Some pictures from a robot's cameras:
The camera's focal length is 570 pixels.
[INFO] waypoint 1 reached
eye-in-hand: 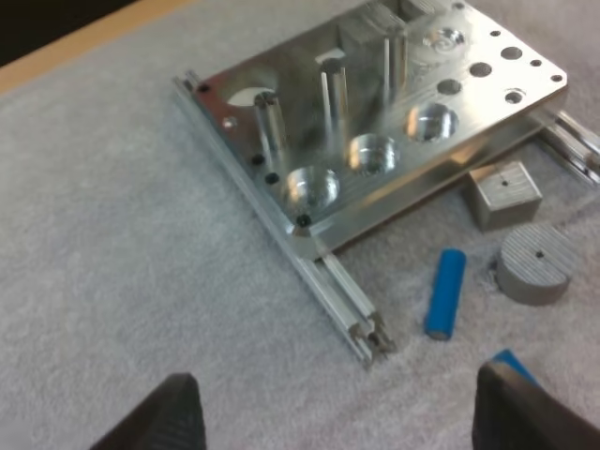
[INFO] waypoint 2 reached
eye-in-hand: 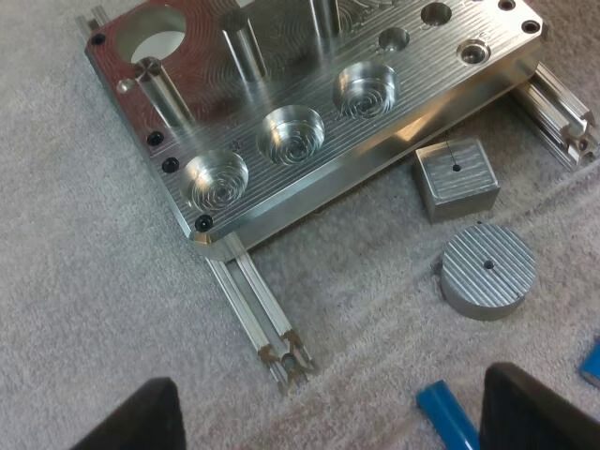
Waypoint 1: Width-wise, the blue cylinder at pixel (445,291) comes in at 1.8 cm.
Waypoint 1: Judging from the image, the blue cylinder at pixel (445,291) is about 6.7 cm long.
